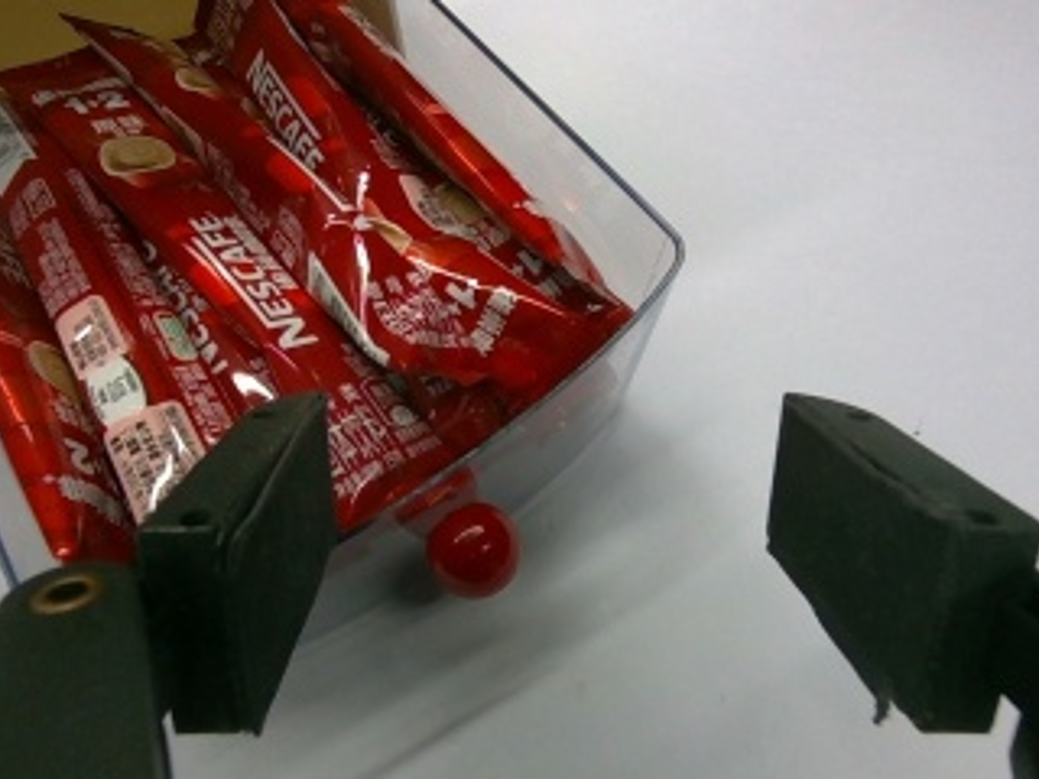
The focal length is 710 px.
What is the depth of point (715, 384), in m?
0.19
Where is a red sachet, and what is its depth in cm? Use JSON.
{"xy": [24, 378], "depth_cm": 12.1}
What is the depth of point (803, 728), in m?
0.14
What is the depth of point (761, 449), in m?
0.17
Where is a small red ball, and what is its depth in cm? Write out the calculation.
Pixel: (472, 540)
Opposite edges: (455, 511), (496, 592)
Size in pixels = sqrt((496 - 455)**2 + (592 - 511)**2) = 91 px
Physical size ~ 1.6 cm
Distance from the camera = focal length * physical size / size in pixels = 710 * 1.6 / 91 = 12.5 cm
